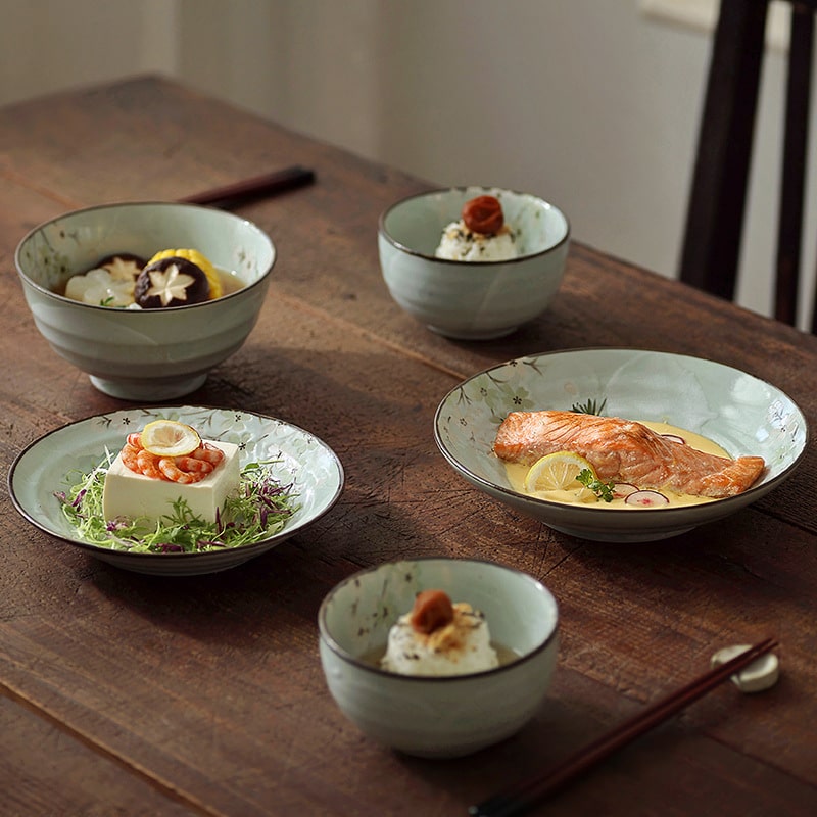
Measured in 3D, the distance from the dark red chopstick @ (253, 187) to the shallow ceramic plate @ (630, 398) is 17.1 inches.
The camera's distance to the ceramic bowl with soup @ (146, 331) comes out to 45.4 inches.
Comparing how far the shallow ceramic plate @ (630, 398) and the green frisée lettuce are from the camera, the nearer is the green frisée lettuce.
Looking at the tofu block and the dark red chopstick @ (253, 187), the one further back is the dark red chopstick.
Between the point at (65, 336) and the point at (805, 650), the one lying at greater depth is the point at (65, 336).
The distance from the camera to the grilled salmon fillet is 42.4 inches.
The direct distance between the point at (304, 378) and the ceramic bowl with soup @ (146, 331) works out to 4.9 inches.
